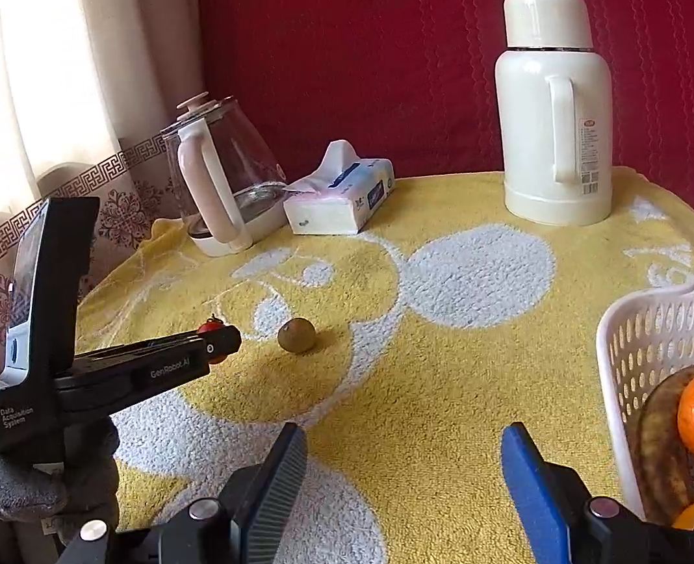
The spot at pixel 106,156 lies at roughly 728 millimetres from the camera.
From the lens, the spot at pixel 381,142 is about 939 millimetres away.
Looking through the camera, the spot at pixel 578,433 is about 175 millimetres away.
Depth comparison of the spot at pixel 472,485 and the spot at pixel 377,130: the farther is the spot at pixel 377,130.
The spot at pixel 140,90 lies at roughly 809 millimetres from the camera.
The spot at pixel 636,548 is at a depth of 48 millimetres.
